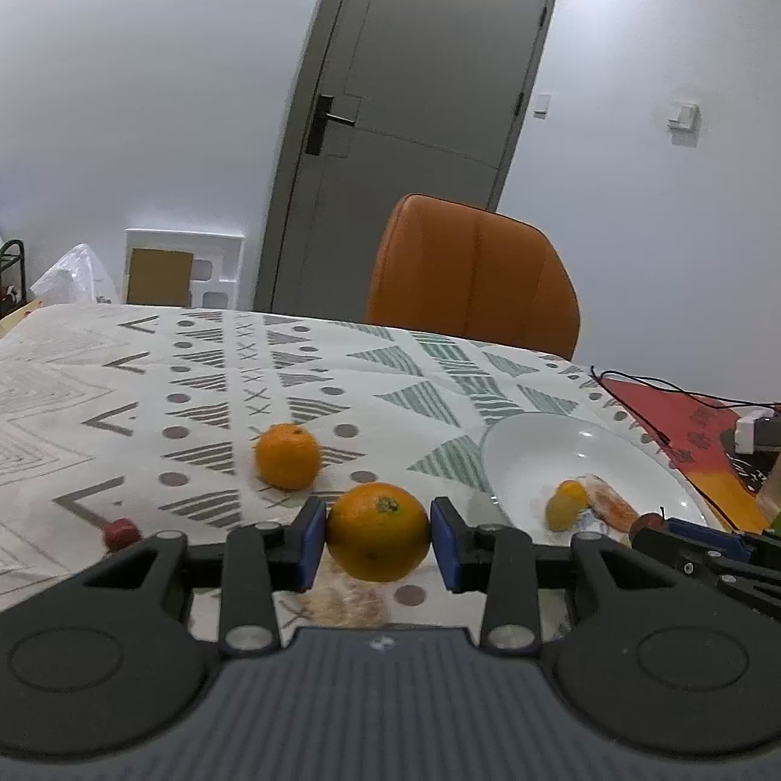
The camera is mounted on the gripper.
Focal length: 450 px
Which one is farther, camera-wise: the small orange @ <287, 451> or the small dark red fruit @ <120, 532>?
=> The small orange is the more distant one.
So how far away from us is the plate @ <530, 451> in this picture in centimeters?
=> 34.7 cm or so.
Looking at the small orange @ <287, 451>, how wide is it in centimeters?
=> It's about 4.0 cm across.
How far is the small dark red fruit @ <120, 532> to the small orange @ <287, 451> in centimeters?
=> Just about 11.1 cm.
